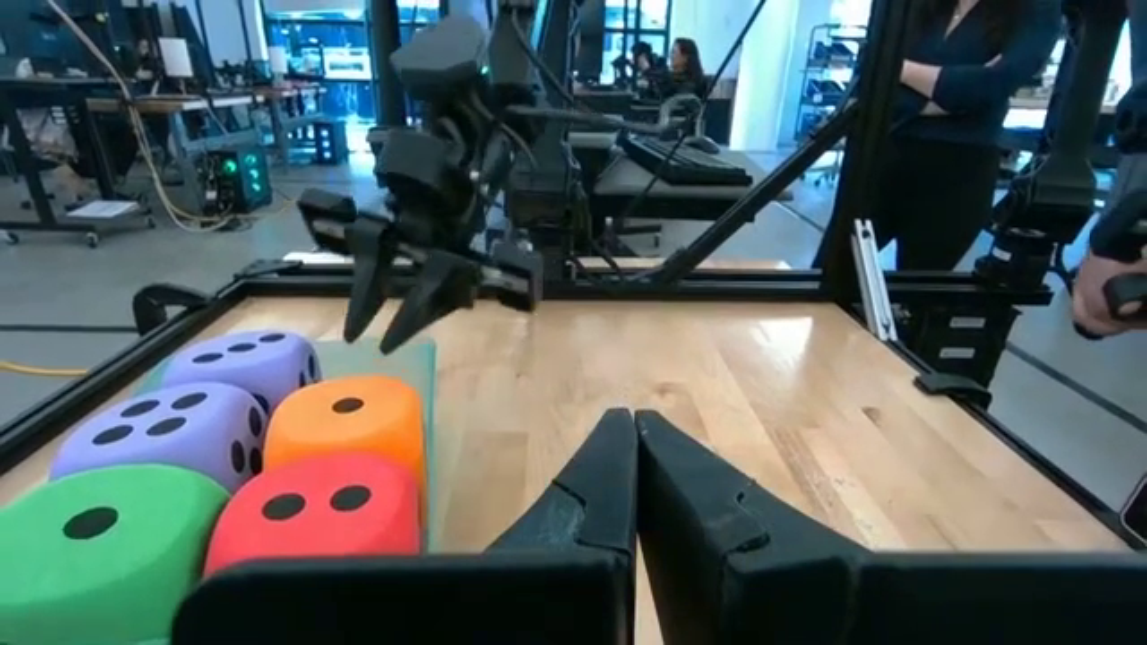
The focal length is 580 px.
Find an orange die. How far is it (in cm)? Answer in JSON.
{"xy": [355, 412], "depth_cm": 31.2}
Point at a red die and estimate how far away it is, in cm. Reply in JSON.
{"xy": [328, 504], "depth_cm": 24.3}
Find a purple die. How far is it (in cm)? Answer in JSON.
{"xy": [189, 427], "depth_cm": 28.2}
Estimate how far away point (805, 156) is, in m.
0.652
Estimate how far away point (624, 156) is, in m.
1.301
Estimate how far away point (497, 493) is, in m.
0.376
